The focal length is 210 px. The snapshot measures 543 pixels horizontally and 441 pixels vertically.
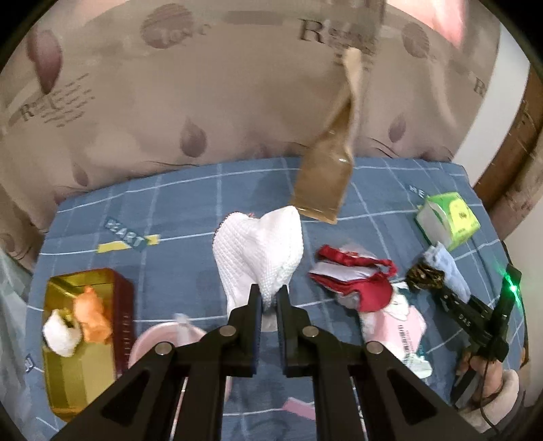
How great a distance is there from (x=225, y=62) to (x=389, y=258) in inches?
15.66

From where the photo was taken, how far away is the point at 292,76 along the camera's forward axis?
0.877 ft

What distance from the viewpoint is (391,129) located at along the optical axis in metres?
0.374

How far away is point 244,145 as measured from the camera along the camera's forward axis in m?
0.380

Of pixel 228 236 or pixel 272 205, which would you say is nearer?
pixel 228 236

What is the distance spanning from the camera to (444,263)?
0.231 meters

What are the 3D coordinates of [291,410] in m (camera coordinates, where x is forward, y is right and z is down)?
(0.172, 0.027, 0.200)

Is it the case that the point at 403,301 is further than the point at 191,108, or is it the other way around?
the point at 191,108

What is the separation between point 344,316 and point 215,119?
37.2 centimetres

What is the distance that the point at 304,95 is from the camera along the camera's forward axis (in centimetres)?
30.1

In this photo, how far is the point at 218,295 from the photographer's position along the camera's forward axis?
9.98 inches

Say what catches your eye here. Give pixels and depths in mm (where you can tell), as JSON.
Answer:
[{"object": "patterned curtain", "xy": [169, 101], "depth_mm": 265}, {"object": "crumpled red cloth", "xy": [359, 285], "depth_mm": 199}, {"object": "white waffle-knit cloth", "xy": [261, 247], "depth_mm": 119}, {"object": "gold tin", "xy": [78, 343]}, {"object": "pink bowl", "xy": [149, 343]}, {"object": "blue checked bedspread", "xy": [190, 203], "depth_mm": 337}]

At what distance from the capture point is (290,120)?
0.345 m

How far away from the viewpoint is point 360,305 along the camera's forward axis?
0.189 m

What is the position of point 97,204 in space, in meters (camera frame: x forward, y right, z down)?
(0.337, -0.370, -0.064)

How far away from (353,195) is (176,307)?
13.43 inches

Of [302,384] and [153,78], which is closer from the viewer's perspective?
[302,384]

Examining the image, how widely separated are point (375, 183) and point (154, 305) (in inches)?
17.60
